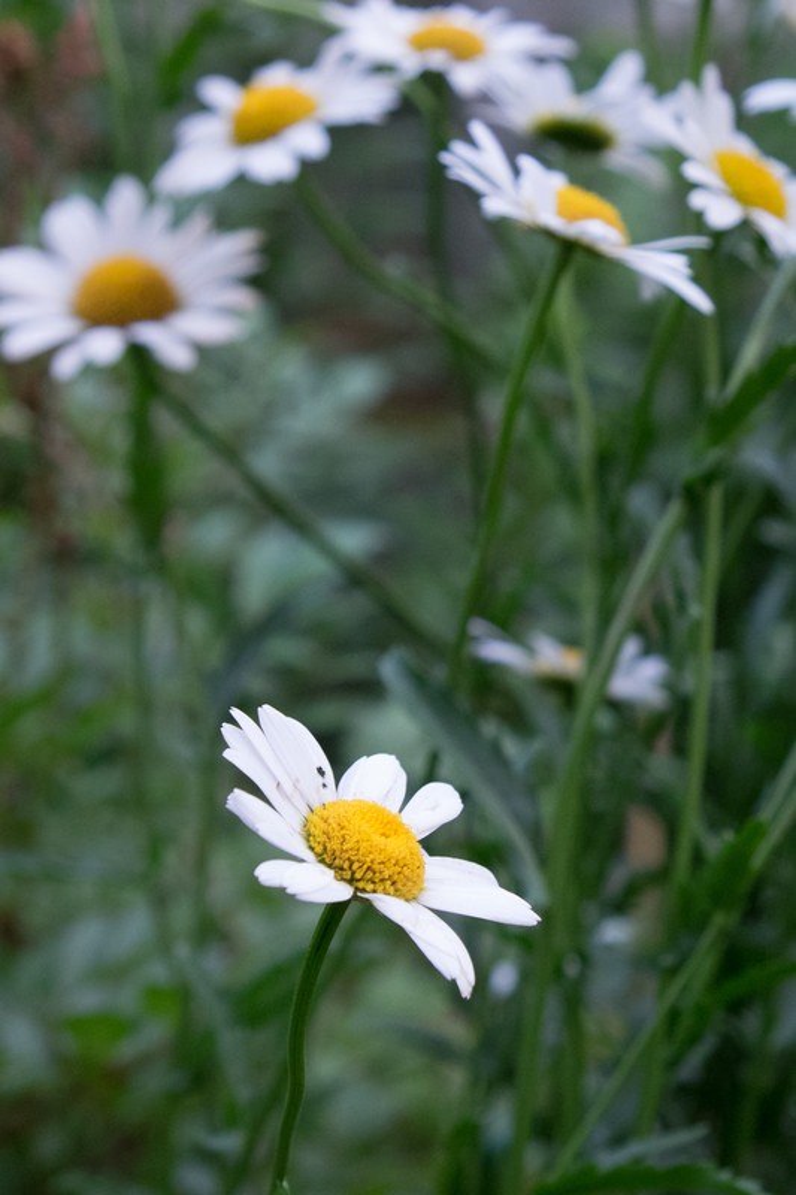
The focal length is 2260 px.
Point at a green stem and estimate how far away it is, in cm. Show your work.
Pixel: (505, 450)
Endpoints: (451, 683), (565, 241)
Size in pixels = √((565 - 451)² + (683 - 241)²) = 456 px
True size ≈ 7.6 cm
Distance from the camera = focal length × true size / size in pixels = 2260 × 7.6 / 456 = 37.7 cm
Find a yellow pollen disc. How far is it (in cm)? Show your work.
Pixel: (366, 847)
Endpoints: (309, 813), (423, 883)
Size in pixels = √((423 - 309)² + (883 - 813)²) = 134 px
True size ≈ 1.7 cm
Distance from the camera = focal length × true size / size in pixels = 2260 × 1.7 / 134 = 28.7 cm
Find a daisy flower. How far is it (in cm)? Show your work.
Pixel: (360, 837)
Endpoints: (223, 732), (533, 923)
Size in pixels = √((533 - 223)² + (923 - 732)²) = 364 px
True size ≈ 4.6 cm
Distance from the camera = focal length × true size / size in pixels = 2260 × 4.6 / 364 = 28.6 cm
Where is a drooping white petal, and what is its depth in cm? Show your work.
Pixel: (478, 902)
Endpoints: (421, 892), (538, 916)
Size in pixels = √((538 - 421)² + (916 - 892)²) = 119 px
True size ≈ 1.5 cm
Distance from the camera = focal length × true size / size in pixels = 2260 × 1.5 / 119 = 28.5 cm
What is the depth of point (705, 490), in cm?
40.0
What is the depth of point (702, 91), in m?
0.417
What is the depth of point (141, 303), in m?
0.489
